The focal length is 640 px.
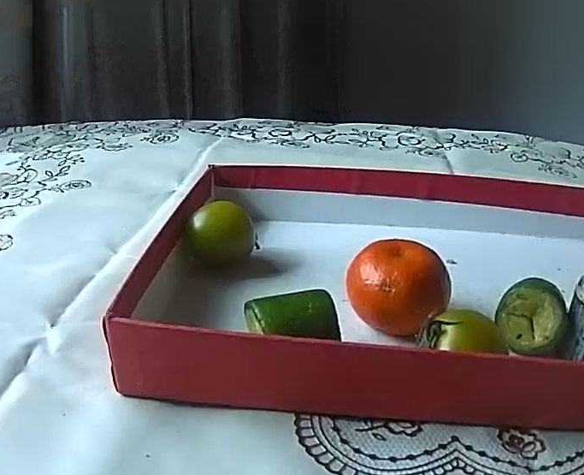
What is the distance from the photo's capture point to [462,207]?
372 millimetres

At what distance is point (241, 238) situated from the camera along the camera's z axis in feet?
1.033

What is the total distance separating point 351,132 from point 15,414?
1.512ft

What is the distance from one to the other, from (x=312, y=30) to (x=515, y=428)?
3.891 ft

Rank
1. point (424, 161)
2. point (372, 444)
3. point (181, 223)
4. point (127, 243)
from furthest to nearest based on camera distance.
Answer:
point (424, 161), point (127, 243), point (181, 223), point (372, 444)

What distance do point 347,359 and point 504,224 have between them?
0.204 m

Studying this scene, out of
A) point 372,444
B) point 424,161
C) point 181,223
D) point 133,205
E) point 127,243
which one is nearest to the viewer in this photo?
point 372,444

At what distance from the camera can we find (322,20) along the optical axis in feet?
4.269

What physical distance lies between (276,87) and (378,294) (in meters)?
1.021

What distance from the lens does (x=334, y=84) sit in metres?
1.361

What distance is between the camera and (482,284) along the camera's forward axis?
1.034 ft

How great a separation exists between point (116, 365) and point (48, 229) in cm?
19.3

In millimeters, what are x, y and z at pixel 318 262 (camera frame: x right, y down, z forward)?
(14, 13, 331)

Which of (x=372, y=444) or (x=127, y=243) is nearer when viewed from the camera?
(x=372, y=444)

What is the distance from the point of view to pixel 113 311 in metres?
0.223

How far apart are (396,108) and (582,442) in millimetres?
1161

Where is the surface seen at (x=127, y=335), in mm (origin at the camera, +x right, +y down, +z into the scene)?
(-57, 33, 215)

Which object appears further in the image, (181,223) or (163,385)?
(181,223)

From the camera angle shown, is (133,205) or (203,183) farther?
(133,205)

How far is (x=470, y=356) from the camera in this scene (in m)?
0.199

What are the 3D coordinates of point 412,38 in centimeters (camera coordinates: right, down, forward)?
(24.4, -41.1, 124.9)

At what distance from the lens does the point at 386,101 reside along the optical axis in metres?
1.317

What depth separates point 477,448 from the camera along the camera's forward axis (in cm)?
20.6
